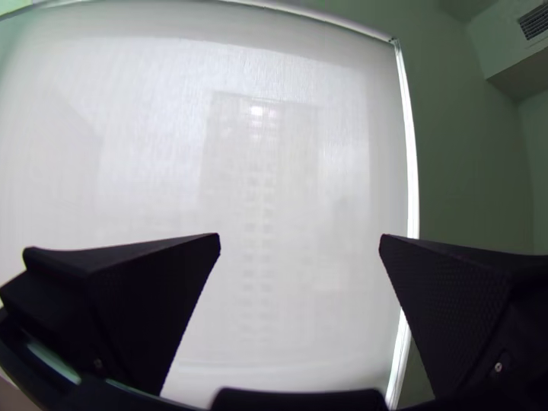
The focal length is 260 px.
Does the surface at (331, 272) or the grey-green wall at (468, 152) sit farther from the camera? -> grey-green wall at (468, 152)
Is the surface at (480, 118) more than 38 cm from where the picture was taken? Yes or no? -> yes
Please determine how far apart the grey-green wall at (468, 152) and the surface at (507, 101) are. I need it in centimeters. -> 59.7
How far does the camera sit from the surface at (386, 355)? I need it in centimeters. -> 64.5
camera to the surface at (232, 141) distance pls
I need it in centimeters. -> 56.5
